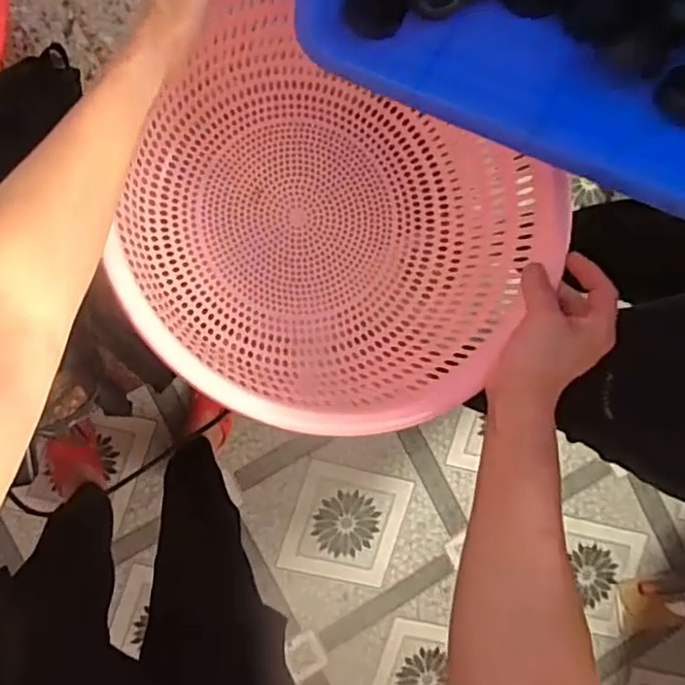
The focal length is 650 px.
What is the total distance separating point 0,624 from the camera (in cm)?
52.0

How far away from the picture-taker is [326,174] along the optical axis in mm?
673

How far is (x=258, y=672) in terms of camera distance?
0.615 m

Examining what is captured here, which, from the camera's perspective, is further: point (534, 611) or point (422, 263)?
point (422, 263)

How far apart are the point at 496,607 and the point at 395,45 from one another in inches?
15.70

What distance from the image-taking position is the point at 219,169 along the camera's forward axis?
0.629 meters

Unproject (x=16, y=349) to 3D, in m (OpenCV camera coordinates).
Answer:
(-0.153, 0.003, 0.282)

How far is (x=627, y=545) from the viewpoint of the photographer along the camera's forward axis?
1.596 meters

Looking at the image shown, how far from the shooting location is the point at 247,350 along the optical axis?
24.19 inches

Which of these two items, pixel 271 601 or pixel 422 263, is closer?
pixel 422 263

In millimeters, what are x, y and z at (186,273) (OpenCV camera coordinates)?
(-153, -68, 605)

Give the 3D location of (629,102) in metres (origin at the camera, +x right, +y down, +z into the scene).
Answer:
(0.202, -0.179, 0.511)

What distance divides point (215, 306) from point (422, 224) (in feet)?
0.750

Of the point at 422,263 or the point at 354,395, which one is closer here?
the point at 354,395

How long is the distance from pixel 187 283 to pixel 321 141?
207mm

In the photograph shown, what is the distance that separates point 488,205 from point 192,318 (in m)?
0.305

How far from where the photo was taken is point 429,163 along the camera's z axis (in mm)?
678

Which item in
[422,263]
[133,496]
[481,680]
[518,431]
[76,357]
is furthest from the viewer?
[133,496]

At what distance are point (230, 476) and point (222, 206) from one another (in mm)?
765

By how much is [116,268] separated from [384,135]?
337 millimetres

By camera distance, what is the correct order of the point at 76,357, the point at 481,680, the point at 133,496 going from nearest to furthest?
the point at 481,680
the point at 76,357
the point at 133,496

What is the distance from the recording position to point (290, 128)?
655 mm

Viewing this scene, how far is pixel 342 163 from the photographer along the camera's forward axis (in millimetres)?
675
